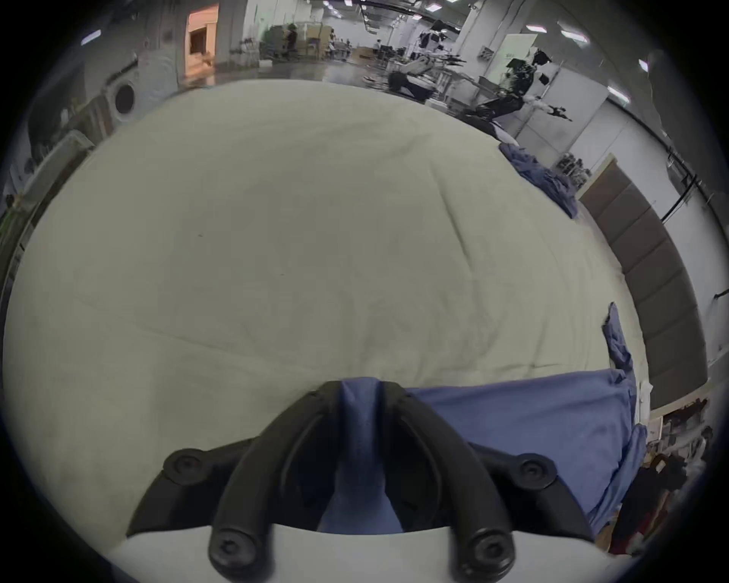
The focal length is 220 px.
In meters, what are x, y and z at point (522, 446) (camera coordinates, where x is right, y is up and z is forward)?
(0.107, -0.105, 0.095)

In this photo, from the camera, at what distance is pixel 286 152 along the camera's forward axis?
18.9cm

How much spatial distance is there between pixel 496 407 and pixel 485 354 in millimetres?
38

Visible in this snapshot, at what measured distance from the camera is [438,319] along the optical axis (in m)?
0.135

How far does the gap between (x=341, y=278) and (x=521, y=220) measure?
288 mm

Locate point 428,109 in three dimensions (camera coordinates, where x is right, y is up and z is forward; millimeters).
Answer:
(191, 551, 476)

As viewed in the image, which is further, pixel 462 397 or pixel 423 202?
pixel 423 202

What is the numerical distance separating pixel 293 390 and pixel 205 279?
86 millimetres

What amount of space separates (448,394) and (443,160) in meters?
0.308

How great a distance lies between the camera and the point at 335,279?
132mm

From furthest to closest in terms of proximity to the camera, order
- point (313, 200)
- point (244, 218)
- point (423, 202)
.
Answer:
1. point (423, 202)
2. point (313, 200)
3. point (244, 218)

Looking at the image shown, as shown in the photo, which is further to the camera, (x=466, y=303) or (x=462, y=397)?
(x=466, y=303)

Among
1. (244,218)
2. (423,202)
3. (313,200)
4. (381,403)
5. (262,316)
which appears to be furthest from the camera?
(423,202)

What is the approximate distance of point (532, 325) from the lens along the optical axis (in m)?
0.155

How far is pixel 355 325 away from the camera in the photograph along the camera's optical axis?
12.1 centimetres

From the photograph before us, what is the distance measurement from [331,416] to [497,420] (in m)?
0.108

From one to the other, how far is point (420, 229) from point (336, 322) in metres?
0.108

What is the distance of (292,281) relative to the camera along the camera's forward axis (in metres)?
0.125

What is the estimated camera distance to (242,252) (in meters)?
0.126

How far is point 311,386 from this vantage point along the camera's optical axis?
10.0cm

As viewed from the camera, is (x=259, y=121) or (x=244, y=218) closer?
(x=244, y=218)

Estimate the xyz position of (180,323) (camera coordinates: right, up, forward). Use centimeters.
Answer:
(-10.8, -1.8, 9.5)

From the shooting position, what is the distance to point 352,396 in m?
0.097
